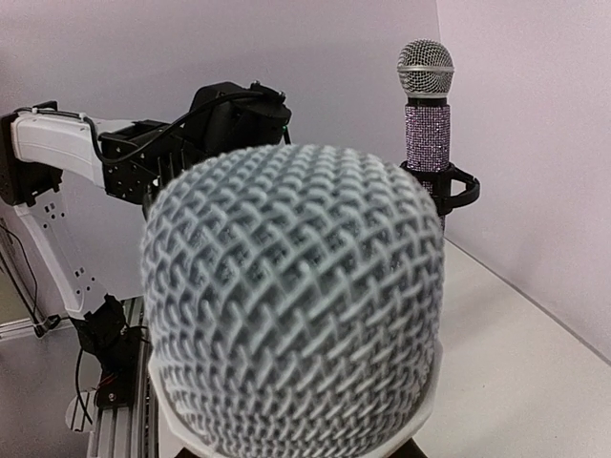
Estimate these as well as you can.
1. Give an estimate of the distance between the spot at pixel (540,13) and the spot at pixel (552,351). In mm, please.
572
2. Which is further into the scene, the spot at pixel (95,99) or the spot at pixel (451,276)?
spot at pixel (451,276)
3. How far is the spot at pixel (498,64) from the spot at pixel (508,326) (mm)?
495
4. Is the camera more than 1000 millimetres away from the spot at pixel (498,64)?
No.
